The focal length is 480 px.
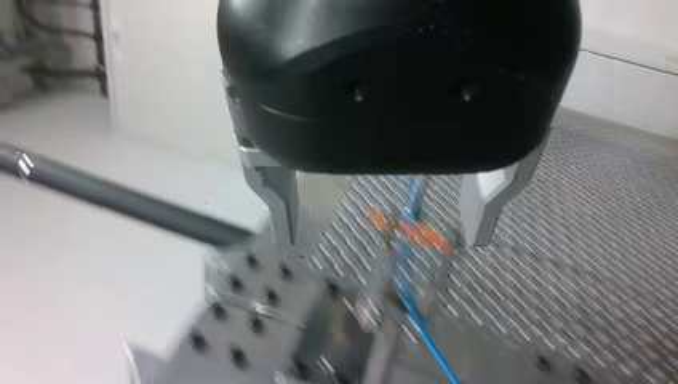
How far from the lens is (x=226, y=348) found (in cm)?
33.9

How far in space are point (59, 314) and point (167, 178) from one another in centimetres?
62.4

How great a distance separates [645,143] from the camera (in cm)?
85.6

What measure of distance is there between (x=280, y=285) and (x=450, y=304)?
0.14 meters

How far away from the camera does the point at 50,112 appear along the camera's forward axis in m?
1.94

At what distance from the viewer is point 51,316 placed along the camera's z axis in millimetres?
1219

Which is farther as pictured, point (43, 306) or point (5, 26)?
point (5, 26)

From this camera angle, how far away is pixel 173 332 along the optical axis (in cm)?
124.3

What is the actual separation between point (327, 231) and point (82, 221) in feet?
4.22

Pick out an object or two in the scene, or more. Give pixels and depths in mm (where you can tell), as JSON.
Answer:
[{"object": "blurred orange clip", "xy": [416, 236], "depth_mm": 491}, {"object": "cable", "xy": [411, 295]}]

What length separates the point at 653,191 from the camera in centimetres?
69.2

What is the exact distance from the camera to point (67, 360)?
1.14m

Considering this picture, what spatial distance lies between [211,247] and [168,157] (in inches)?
57.54

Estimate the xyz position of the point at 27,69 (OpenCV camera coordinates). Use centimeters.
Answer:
(-127.0, -53.7, 196.5)

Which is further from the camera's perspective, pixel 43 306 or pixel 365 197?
pixel 43 306

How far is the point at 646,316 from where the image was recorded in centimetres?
45.4

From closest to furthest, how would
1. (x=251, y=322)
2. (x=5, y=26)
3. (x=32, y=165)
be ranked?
(x=251, y=322) < (x=32, y=165) < (x=5, y=26)

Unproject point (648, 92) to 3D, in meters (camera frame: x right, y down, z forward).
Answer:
(0.773, -0.281, 1.236)
